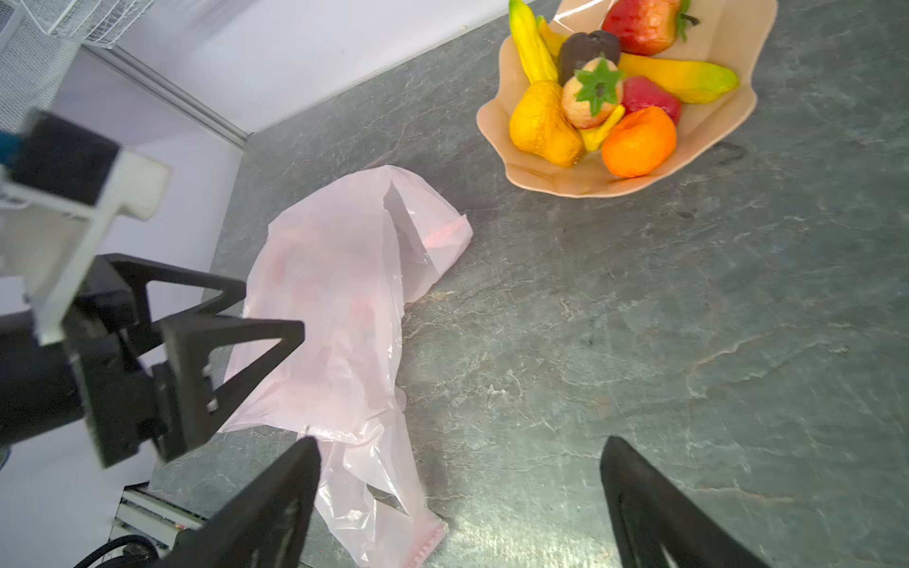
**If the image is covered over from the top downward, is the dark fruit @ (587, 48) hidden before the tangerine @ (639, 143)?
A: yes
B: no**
A

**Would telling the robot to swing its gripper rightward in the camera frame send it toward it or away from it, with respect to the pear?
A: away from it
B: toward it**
B

